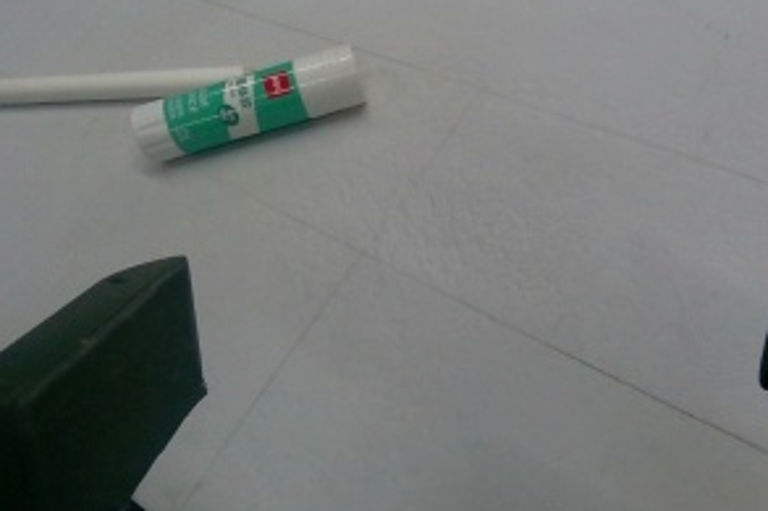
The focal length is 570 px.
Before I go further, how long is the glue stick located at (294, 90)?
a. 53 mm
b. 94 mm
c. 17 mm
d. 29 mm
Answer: b. 94 mm
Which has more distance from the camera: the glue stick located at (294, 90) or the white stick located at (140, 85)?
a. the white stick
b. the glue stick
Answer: a. the white stick
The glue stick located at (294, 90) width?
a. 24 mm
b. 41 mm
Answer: a. 24 mm
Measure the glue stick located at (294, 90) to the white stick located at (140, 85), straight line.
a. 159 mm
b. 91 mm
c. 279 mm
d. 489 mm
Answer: b. 91 mm
